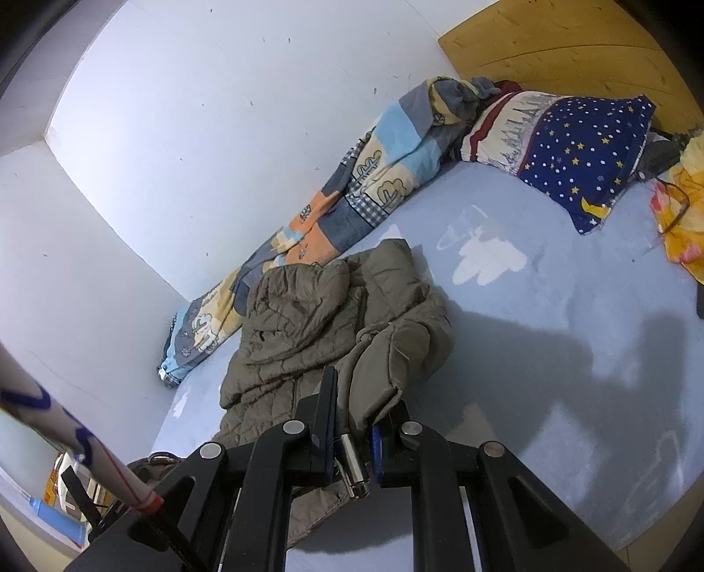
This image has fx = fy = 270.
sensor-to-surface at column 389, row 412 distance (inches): 3
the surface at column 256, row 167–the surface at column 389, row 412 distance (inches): 50
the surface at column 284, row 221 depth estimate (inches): 49
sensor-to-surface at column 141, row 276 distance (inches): 48
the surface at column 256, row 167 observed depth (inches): 42
